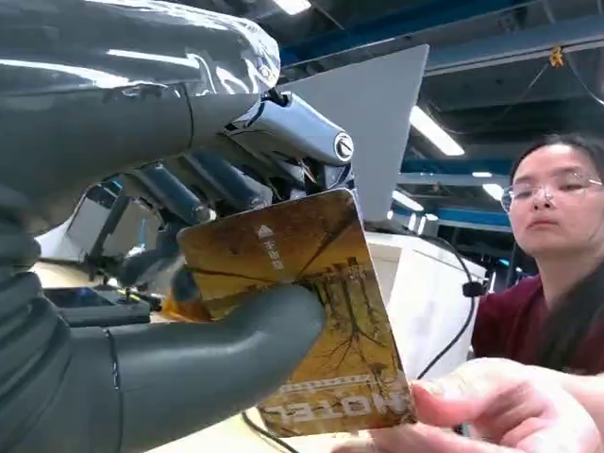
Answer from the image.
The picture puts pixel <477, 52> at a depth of 8 feet.
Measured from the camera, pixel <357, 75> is 2 feet away.
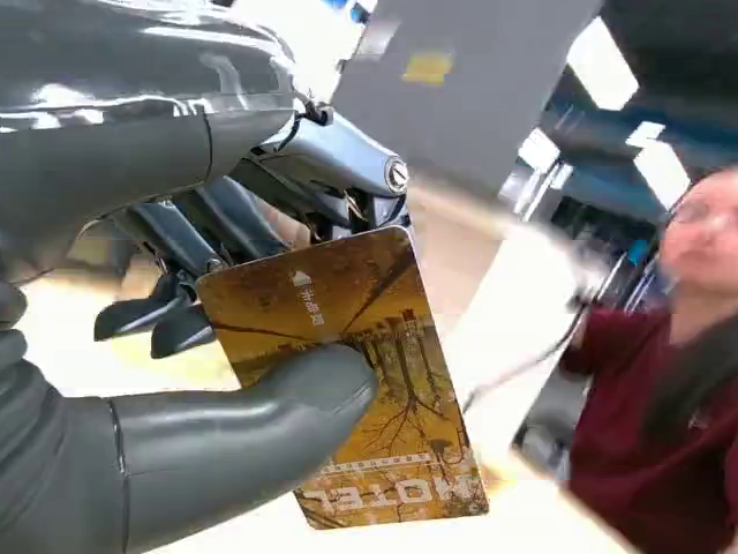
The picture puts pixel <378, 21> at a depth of 2 feet.
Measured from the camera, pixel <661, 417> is 2 feet away.
